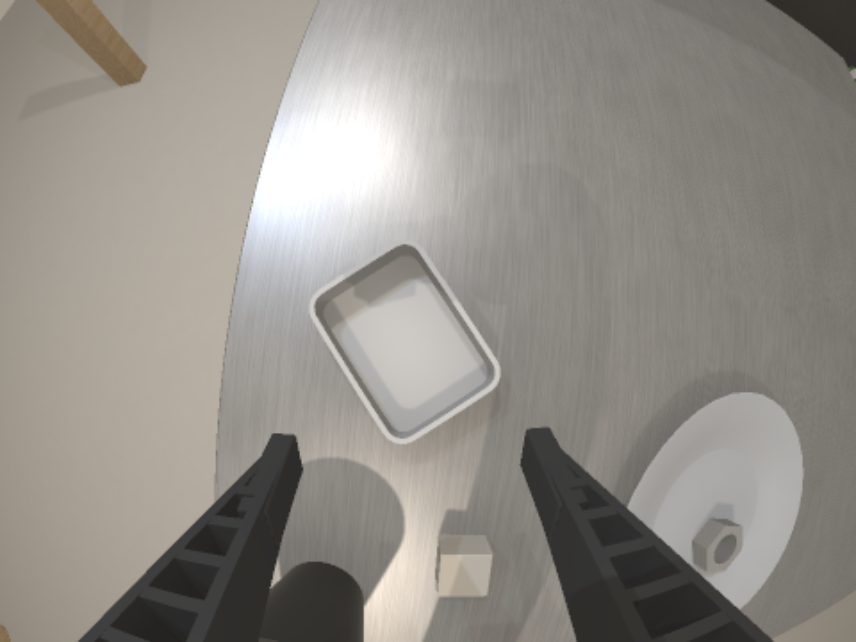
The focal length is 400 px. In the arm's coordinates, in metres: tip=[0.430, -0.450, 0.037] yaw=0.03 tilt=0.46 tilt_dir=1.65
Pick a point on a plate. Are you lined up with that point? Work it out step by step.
Plate: at (728, 482)
Going straight down, the gripper lands at: (414, 413)
Error right in the image ≈ 0.244 m
Error up in the image ≈ -0.076 m
Image right, in the arm's axes = (cos(yaw), sin(yaw)) = (cos(0.03), sin(0.03)) = (1.000, 0.030)
Image up, in the arm's axes = (-sin(yaw), cos(yaw)) = (-0.030, 1.000)
Move = error right × image right + error up × image up = 0.244 × (1.000, 0.030) + (-0.076) × (-0.030, 1.000) = (0.246, -0.069) m
Target = tip + move = (0.430, -0.450) + (0.246, -0.069) = (0.676, -0.519) m
Distance to move = √(0.246² + (-0.069)²) = 0.255 m
Lined up (within 0.02 m)? 0.255 ≥ 0.02, so no
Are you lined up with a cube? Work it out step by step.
Cube: at (462, 566)
Going straight down, the gripper lands at: (414, 413)
Error right in the image ≈ 0.026 m
Error up in the image ≈ -0.090 m
Image right, in the arm's axes = (cos(yaw), sin(yaw)) = (cos(0.03), sin(0.03)) = (1.000, 0.030)
Image up, in the arm's axes = (-sin(yaw), cos(yaw)) = (-0.030, 1.000)
Move = error right × image right + error up × image up = 0.026 × (1.000, 0.030) + (-0.090) × (-0.030, 1.000) = (0.029, -0.089) m
Target = tip + move = (0.430, -0.450) + (0.029, -0.089) = (0.459, -0.539) m
Distance to move = √(0.029² + (-0.089)²) = 0.094 m
Lined up (within 0.02 m)? 0.094 ≥ 0.02, so no
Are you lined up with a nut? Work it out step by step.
Nut: at (708, 541)
Going straight down, the gripper lands at: (414, 413)
Error right in the image ≈ 0.215 m
Error up in the image ≈ -0.113 m
Image right, in the arm's axes = (cos(yaw), sin(yaw)) = (cos(0.03), sin(0.03)) = (1.000, 0.030)
Image up, in the arm's axes = (-sin(yaw), cos(yaw)) = (-0.030, 1.000)
Move = error right × image right + error up × image up = 0.215 × (1.000, 0.030) + (-0.113) × (-0.030, 1.000) = (0.218, -0.107) m
Target = tip + move = (0.430, -0.450) + (0.218, -0.107) = (0.648, -0.557) m
Distance to move = √(0.218² + (-0.107)²) = 0.243 m
Lined up (within 0.02 m)? 0.243 ≥ 0.02, so no
